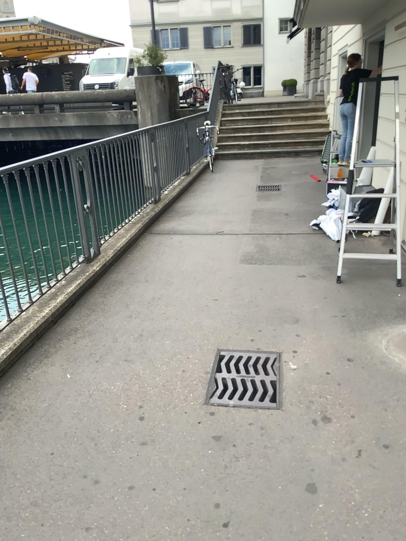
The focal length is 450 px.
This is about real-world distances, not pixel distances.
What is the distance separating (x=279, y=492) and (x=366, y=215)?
2.56 meters

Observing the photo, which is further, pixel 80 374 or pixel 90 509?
pixel 80 374

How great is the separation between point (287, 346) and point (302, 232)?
2.37 metres

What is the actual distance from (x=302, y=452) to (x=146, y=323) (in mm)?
1532

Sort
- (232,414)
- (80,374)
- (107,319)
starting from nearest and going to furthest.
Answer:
(232,414)
(80,374)
(107,319)

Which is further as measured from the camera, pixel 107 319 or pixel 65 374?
pixel 107 319

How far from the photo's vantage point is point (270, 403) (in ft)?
7.70

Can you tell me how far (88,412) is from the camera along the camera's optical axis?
233cm

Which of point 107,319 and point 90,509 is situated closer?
point 90,509

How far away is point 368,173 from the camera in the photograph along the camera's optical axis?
3686mm

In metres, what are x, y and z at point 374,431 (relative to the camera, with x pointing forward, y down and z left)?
(2.10, 0.78, -0.81)

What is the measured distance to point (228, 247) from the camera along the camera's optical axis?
4664 millimetres

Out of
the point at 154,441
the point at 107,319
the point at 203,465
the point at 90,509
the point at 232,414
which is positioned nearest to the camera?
the point at 90,509

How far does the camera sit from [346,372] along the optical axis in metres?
2.55

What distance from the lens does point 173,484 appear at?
6.14ft

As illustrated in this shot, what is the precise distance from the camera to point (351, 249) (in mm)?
4102

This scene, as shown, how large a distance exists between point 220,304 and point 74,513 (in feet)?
6.34

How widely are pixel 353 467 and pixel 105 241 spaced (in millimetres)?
3299

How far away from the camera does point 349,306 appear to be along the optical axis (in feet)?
10.8

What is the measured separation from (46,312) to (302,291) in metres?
1.95

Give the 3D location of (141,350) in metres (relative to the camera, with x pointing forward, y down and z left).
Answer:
(2.87, 0.55, 0.39)

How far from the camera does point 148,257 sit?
4.49 meters

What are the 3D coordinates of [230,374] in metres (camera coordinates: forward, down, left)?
(2.61, 0.64, -0.17)
